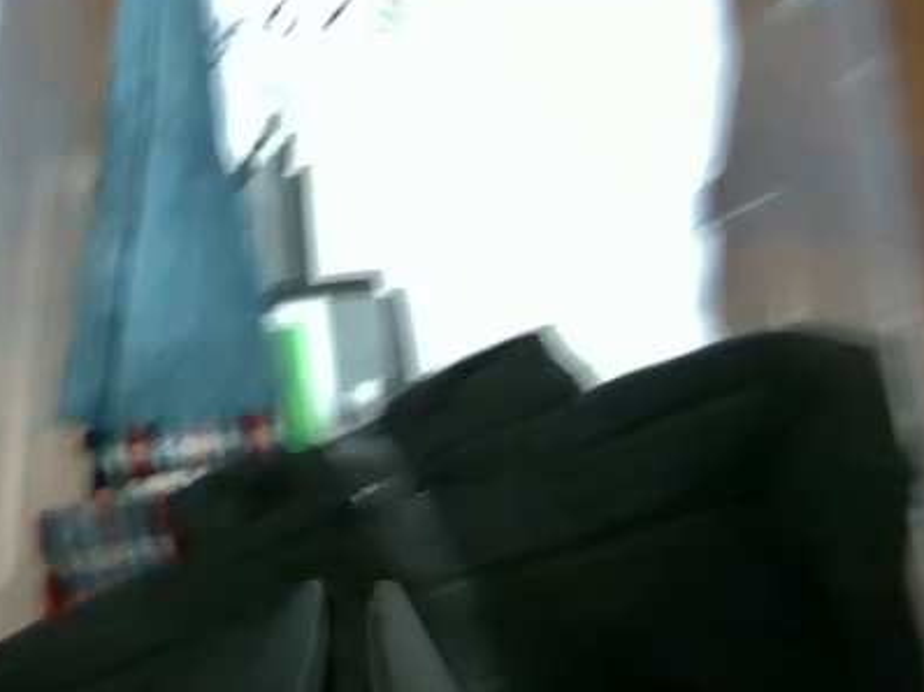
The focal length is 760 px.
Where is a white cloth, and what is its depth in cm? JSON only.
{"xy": [516, 166], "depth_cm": 23.2}
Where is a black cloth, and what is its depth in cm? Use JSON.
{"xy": [704, 539], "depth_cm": 18.9}
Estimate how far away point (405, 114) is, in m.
0.22
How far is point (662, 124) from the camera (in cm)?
24.2
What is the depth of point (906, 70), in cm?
40.0
